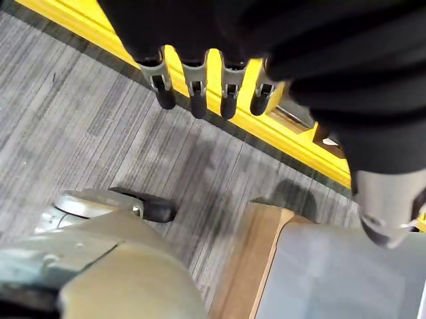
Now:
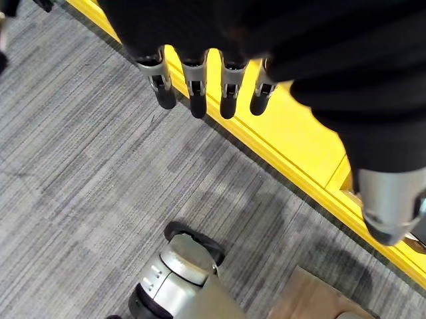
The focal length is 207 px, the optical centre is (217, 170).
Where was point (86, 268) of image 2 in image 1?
hidden
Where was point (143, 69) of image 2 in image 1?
on the gripper
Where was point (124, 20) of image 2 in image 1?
on the gripper
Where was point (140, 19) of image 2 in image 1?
on the gripper
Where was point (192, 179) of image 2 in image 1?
[119, 142]
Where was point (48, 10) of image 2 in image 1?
out of view
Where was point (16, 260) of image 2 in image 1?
out of view
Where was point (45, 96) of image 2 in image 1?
out of view
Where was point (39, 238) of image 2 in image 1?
out of view
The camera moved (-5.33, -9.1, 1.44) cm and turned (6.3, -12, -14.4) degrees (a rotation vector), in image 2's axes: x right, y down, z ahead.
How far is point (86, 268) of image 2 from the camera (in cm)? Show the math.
In image 1: hidden, so can't triangulate
Estimated depth ≈ 55.6 cm
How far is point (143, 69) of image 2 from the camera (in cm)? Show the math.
In image 1: it moves with the camera, so can't triangulate
Estimated depth ≈ 11.6 cm
